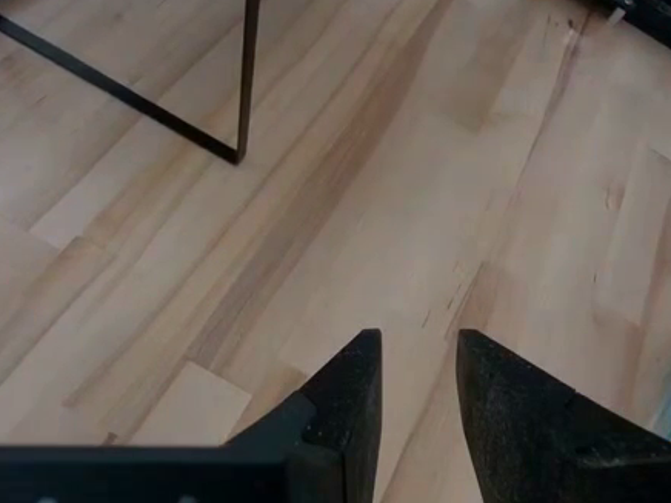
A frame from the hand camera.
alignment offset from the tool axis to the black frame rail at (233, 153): left by 11.4 cm, up by 1.5 cm
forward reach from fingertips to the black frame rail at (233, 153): 25.3 cm
